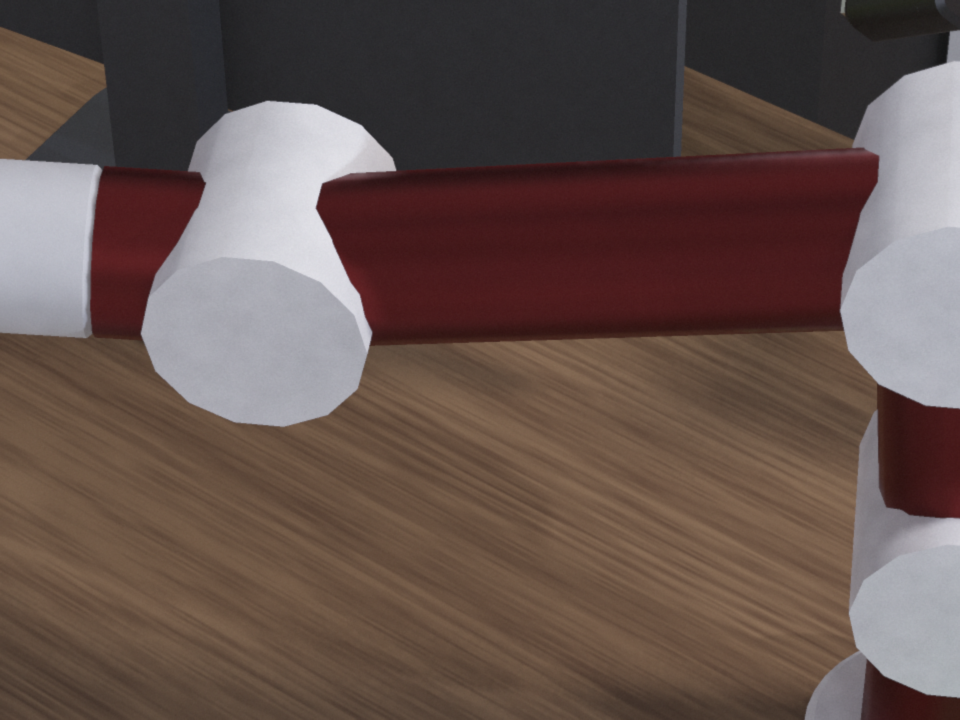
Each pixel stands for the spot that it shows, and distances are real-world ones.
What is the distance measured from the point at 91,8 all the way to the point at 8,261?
397 millimetres

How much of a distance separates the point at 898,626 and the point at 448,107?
38.5 centimetres

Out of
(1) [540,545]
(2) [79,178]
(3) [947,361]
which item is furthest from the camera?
(1) [540,545]

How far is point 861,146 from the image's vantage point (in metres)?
1.221

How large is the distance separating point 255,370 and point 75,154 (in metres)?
0.495

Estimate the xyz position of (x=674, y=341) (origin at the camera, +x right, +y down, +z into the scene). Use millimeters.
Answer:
(98, -9, 1630)

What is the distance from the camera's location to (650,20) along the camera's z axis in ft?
4.713

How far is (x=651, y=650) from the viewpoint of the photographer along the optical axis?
1.477 metres

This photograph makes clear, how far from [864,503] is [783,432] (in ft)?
0.905

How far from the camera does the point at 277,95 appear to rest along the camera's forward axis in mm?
1594

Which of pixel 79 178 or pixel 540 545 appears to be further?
pixel 540 545

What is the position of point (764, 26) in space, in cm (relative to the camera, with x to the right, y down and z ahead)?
(25.8, -30.2, 293.7)

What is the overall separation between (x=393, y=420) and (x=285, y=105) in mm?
325

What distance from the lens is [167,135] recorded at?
1614 mm

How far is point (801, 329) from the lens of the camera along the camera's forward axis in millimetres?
1220

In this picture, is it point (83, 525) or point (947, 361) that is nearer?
point (947, 361)

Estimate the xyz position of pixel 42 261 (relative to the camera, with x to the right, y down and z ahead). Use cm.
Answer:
(-16.9, -3.8, 125.5)

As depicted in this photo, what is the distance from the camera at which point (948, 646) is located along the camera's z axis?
4.217 ft

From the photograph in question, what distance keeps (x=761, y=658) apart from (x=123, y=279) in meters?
0.381

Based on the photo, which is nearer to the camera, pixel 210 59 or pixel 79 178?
pixel 79 178

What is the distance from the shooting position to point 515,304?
1231 mm

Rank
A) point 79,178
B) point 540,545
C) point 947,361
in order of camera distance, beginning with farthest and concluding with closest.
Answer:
point 540,545, point 79,178, point 947,361

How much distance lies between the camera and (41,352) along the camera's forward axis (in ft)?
5.348
